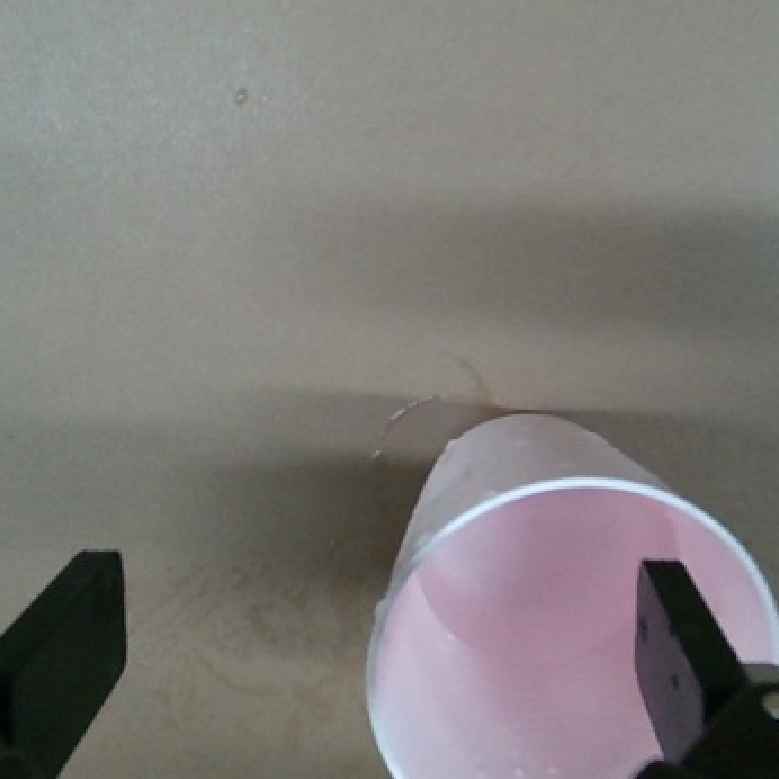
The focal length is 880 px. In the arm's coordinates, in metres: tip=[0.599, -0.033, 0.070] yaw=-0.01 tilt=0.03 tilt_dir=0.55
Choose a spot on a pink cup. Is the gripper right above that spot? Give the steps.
Pink cup: at (503, 685)
Spot straight below the gripper: (393, 486)
Offset right in the picture ~ 0.027 m
Offset up in the picture ~ -0.041 m
Picture right, in the arm's axes = (cos(yaw), sin(yaw)) = (cos(-0.01), sin(-0.01)) = (1.000, -0.010)
Picture up, in the arm's axes = (-sin(yaw), cos(yaw)) = (0.010, 1.000)
Move = offset right * picture right + offset up * picture up = 0.027 * (1.000, -0.010) + (-0.041) * (0.010, 1.000) = (0.027, -0.041) m
New position = tip + move = (0.599, -0.033) + (0.027, -0.041) = (0.626, -0.074) m
Length of the move = sqrt(0.027**2 + (-0.041)**2) = 0.049 m
Lined up (within 0.02 m)? 0.049 >= 0.02, so no
